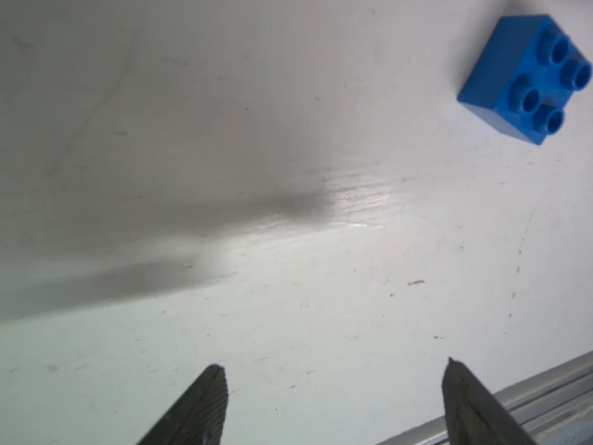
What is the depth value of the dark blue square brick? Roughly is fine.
11 cm
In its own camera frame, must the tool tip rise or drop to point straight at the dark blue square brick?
Up
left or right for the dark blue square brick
Right
